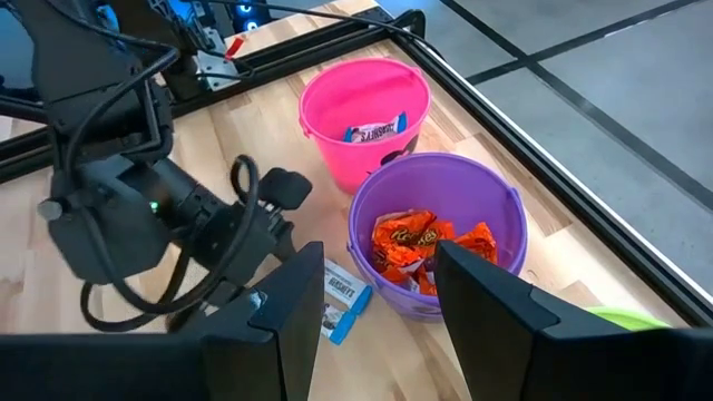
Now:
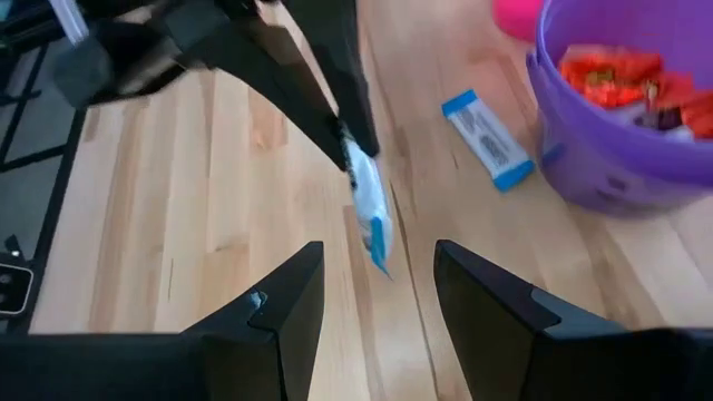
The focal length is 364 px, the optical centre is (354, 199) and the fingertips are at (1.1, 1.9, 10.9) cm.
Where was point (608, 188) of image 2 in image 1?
[417, 313]
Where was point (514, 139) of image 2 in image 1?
[352, 276]
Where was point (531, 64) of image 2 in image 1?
[348, 247]
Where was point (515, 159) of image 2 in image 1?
[358, 288]
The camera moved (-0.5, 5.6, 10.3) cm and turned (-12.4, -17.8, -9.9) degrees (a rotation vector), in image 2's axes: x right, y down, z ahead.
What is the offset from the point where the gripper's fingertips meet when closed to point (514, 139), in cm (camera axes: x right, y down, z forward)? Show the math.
Match in image 1: (352, 276)
Lens distortion: small
Without the rotation = (352, 276) rotated by (12.4, 17.8, 9.9) degrees = (460, 206)
Shift in y = 206 − 139 = 67 px
Pixels from centre = 206 − 199 = 7 px
Depth = (focal length × move down − pixels from centre × move ahead) ÷ shift = (364 × 5.6 − 7 × 10.3) ÷ 67 = (2038.4 − 72.1) ÷ 67 = 1966.3 ÷ 67 = 29.3 cm
Right of the camera = (x − centre x) × depth ÷ focal length = (514 − 354) × 29.3 ÷ 364 = 12.9 cm
Down from the camera = (y − centre y) × depth ÷ focal length = (139 − 199) × 29.3 ÷ 364 = -4.8 cm
Offset = (right, down, depth) − fingertips = (12.9, -4.8, 29.3) − (1.1, 1.9, 10.9) = (11.8, -6.7, 18.4) cm
Between the fingers? no
